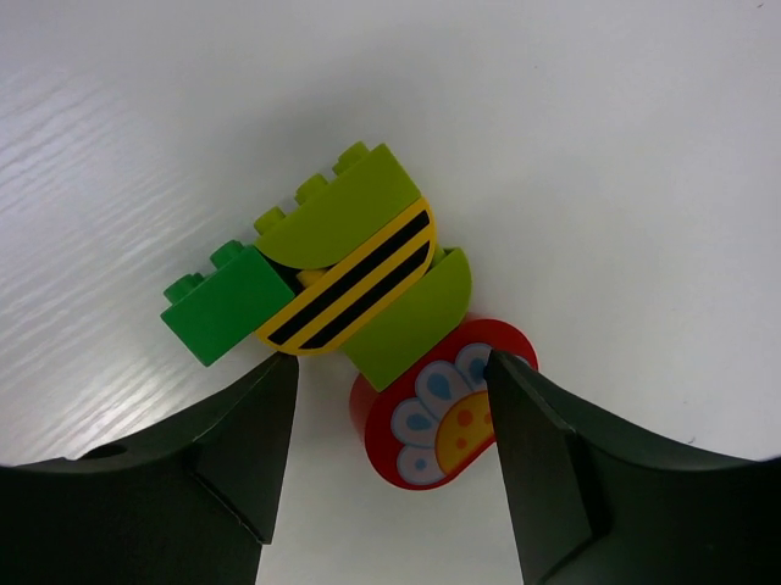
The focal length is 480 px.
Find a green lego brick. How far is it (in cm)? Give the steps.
Position in the image: (215, 310)
Edges: (177, 336), (269, 263)
Size in the image = sqrt((269 - 177)^2 + (336 - 263)^2) = 117 px
Real size: about 3.1 cm
Distance = focal length * real size / size in the image = 480 * 3.1 / 117 = 12.7 cm
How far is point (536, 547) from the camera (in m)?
0.10
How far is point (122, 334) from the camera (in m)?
0.15
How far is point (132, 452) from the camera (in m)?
0.08
